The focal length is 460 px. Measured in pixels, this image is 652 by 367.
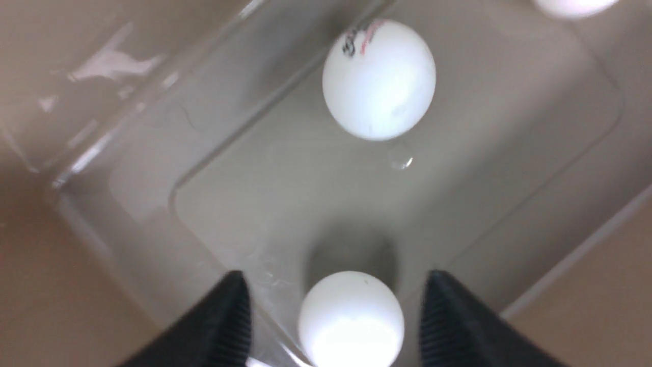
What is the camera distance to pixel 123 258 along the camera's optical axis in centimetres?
18.3

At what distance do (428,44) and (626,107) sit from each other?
89 millimetres

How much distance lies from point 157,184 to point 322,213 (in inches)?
2.60

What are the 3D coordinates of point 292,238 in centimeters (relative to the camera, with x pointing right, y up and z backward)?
(-1.5, -2.0, -18.8)

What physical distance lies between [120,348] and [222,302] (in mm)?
89

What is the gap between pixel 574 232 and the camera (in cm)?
19.7

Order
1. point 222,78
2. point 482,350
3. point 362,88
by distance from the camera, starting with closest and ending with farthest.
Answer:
point 482,350 < point 362,88 < point 222,78

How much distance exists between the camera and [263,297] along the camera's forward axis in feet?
0.618

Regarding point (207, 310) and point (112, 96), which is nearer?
point (207, 310)

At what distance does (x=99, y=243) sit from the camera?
0.181 metres

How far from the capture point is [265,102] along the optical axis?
18.1 centimetres

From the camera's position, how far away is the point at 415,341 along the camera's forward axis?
7.71 inches

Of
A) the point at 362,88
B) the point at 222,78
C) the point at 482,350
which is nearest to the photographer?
the point at 482,350

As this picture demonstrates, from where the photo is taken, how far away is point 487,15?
18.5 cm

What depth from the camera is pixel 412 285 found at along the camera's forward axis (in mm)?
193

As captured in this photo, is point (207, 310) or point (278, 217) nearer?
point (207, 310)

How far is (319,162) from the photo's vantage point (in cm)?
18.6

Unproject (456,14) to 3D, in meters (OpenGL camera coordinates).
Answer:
(0.051, 0.070, -0.184)

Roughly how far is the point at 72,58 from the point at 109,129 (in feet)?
0.137

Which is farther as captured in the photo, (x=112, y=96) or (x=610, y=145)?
(x=610, y=145)

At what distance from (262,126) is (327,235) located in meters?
0.051

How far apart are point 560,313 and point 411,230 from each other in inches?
2.65

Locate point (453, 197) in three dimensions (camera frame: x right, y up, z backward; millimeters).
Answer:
(52, -3, -191)
